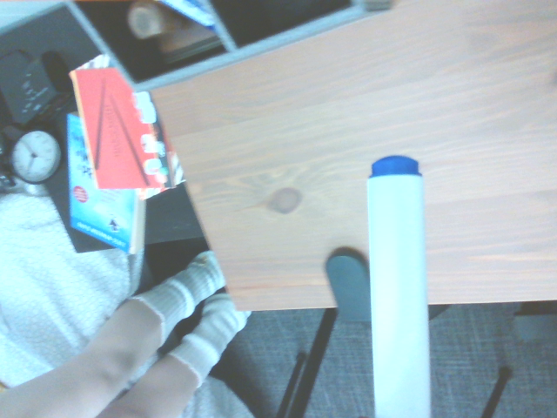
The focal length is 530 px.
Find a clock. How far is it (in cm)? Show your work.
Pixel: (30, 156)
Edge pixels: (36, 131), (36, 183)
Apparent size = 183 - 131 = 52 px
Physical size ≈ 8.3 cm
Depth = focal length * physical size / apparent size = 530 * 8.3 / 52 = 84.6 cm
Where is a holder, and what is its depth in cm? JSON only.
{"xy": [262, 48], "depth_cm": 34.9}
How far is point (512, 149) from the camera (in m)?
0.353
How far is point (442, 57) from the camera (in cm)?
34.8
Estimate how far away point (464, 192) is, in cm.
37.4
